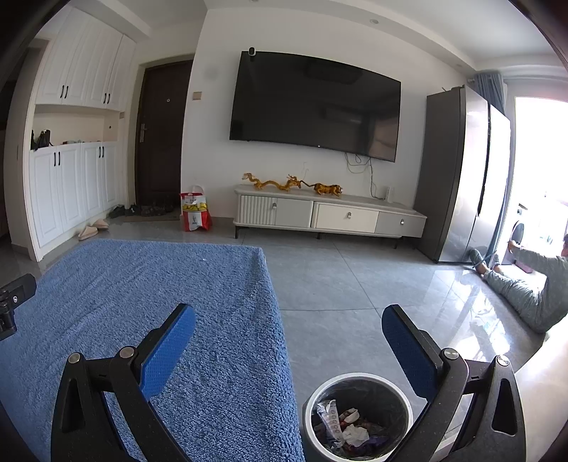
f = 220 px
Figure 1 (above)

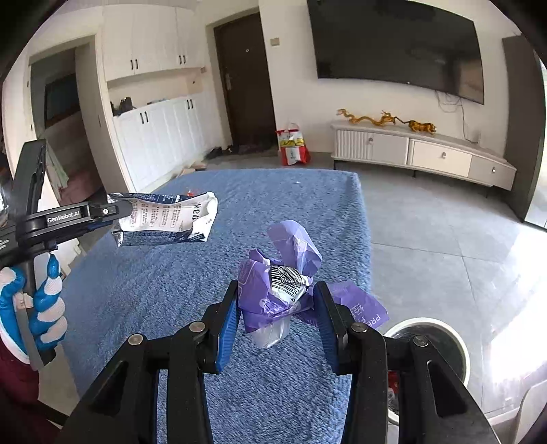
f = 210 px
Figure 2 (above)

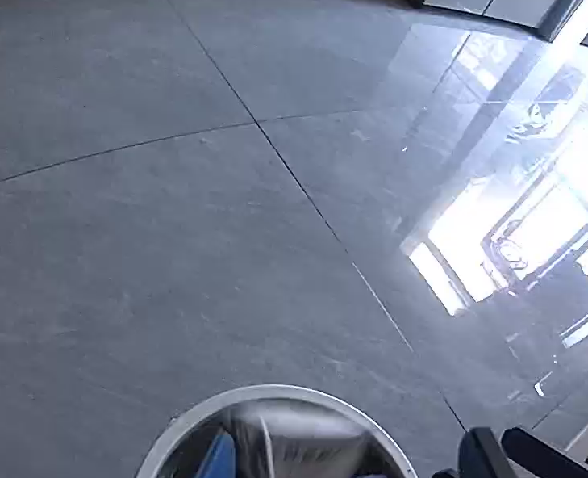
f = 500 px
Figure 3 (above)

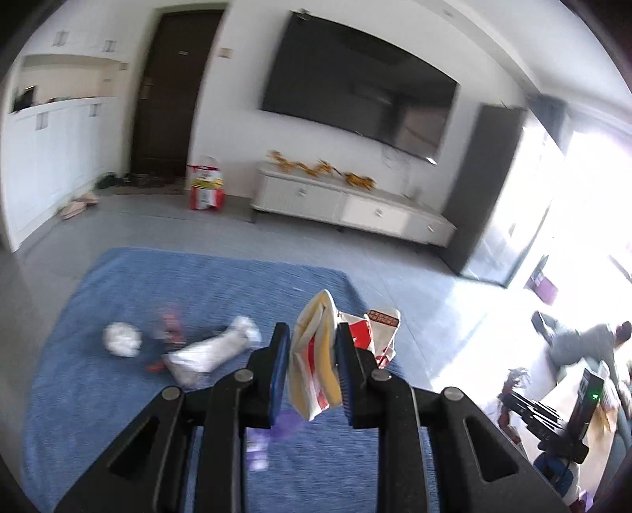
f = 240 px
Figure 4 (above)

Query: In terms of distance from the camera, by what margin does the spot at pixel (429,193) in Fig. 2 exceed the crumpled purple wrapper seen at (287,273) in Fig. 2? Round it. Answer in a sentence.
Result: The spot at pixel (429,193) in Fig. 2 is 4 ft farther back.
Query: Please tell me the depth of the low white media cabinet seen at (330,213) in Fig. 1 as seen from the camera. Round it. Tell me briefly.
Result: Looks like 6 ft.
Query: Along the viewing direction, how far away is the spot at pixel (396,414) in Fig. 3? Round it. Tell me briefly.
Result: Looks like 2 ft.
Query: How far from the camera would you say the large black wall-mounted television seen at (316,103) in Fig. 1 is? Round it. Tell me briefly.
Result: About 5 ft.
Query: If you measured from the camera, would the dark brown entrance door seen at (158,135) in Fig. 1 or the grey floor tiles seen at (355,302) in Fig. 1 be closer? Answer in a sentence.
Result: The grey floor tiles are the nearer one.
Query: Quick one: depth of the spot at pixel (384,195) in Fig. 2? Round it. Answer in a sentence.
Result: I'd say 4 ft.
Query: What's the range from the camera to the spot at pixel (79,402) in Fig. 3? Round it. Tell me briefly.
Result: Looks like 2 ft.
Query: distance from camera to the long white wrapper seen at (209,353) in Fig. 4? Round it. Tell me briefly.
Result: 1 ft from the camera.
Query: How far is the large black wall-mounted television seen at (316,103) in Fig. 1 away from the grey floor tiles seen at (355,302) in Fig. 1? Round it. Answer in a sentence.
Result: That's roughly 5 ft.
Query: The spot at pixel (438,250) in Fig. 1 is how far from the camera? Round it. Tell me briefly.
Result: Approximately 6 ft.
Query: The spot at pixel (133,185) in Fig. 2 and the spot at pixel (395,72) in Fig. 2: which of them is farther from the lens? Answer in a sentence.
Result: That would be the spot at pixel (133,185) in Fig. 2.
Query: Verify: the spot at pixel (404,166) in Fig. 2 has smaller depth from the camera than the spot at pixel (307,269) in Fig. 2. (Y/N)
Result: N
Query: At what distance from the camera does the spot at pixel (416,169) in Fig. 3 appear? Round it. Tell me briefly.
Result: 4 ft or so.
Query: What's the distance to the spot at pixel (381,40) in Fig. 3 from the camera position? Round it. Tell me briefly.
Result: Somewhere near 5 ft.
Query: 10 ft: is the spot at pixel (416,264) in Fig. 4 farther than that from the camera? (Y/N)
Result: N
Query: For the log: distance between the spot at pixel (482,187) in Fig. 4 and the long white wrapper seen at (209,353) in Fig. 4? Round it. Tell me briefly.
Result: Around 8 ft.
